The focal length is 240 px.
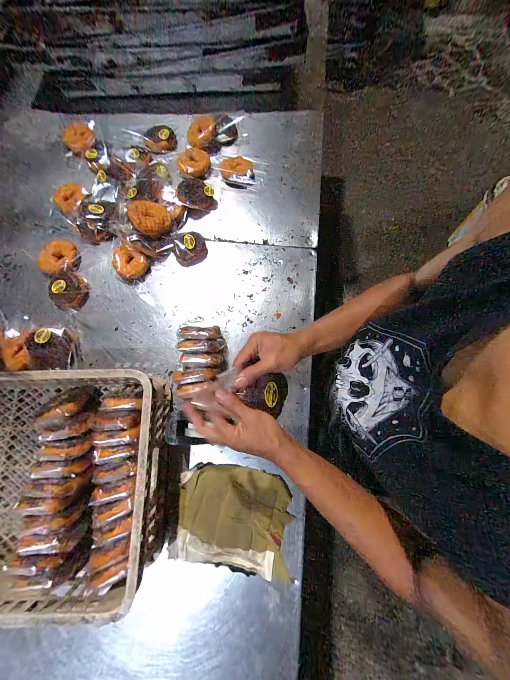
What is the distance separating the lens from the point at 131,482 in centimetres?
48.6

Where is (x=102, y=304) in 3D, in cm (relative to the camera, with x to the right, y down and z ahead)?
(-41.6, -9.6, 66.2)

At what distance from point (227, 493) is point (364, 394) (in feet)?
1.318

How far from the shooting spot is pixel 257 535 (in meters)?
0.527

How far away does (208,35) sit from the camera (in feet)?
2.106

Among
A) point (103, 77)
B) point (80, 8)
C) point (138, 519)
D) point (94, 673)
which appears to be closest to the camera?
point (138, 519)

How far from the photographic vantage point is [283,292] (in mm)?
681

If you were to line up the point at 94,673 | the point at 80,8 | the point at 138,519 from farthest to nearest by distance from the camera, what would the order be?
the point at 80,8 > the point at 94,673 > the point at 138,519

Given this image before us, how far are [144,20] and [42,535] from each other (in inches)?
47.90

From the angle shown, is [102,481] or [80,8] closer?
[102,481]

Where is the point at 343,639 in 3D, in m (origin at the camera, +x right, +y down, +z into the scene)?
(0.144, 0.486, 0.395)

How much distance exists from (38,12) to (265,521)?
1.455 meters

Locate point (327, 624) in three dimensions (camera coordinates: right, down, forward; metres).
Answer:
(0.122, 0.479, 0.410)

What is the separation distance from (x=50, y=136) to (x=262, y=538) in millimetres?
1282

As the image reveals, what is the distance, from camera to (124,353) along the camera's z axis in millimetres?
643

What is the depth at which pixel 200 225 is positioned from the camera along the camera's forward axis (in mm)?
732

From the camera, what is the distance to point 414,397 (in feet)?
0.845

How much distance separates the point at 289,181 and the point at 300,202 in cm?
7.6

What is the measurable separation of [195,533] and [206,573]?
0.266 ft

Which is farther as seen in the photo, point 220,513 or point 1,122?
point 1,122

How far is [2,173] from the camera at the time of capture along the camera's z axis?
2.282ft

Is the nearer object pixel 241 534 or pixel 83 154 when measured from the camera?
pixel 241 534

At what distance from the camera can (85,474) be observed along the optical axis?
1.597 feet
